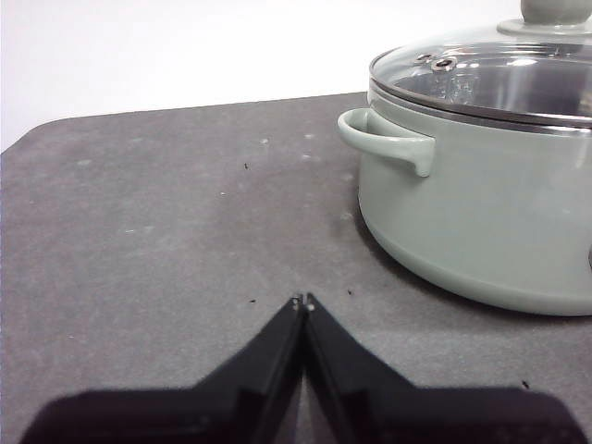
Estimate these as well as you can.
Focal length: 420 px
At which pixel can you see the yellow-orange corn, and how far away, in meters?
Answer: Not in frame
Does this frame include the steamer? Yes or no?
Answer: Yes
